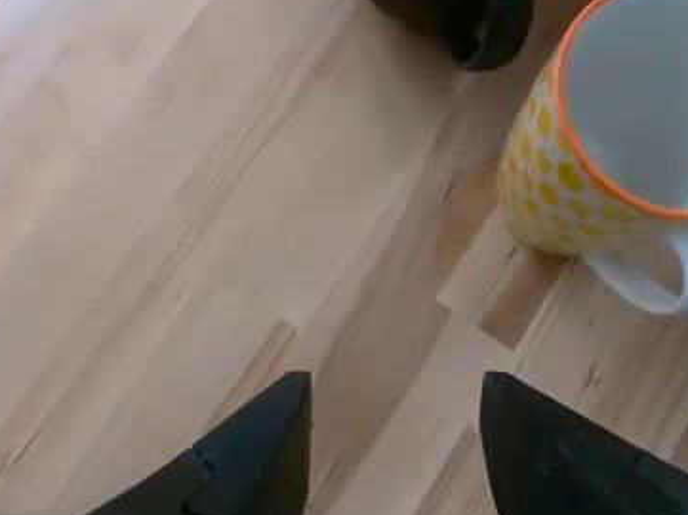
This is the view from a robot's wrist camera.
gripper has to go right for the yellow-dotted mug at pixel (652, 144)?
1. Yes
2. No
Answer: 1
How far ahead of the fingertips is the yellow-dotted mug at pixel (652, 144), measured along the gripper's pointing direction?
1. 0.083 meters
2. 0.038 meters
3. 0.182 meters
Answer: 3
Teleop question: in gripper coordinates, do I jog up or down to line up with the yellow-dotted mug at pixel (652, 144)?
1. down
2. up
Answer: 2
